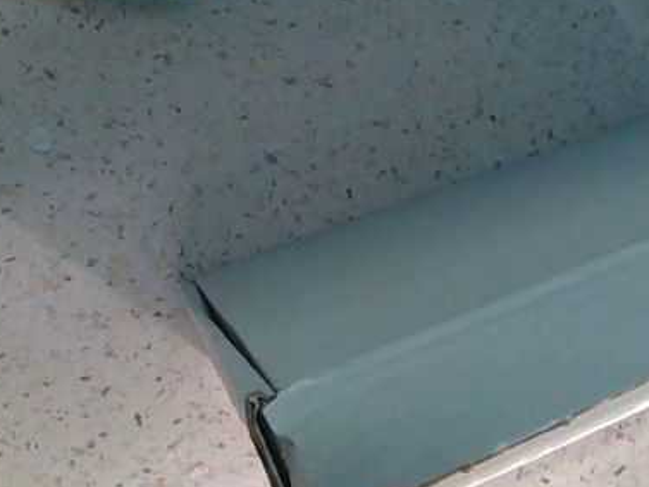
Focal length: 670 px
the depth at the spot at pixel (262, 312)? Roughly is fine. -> Approximately 0.15 meters.
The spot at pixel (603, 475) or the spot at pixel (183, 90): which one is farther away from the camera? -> The spot at pixel (603, 475).
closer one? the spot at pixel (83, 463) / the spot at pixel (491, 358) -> The spot at pixel (491, 358).
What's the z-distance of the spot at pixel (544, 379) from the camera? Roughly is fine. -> Approximately 0.10 meters.
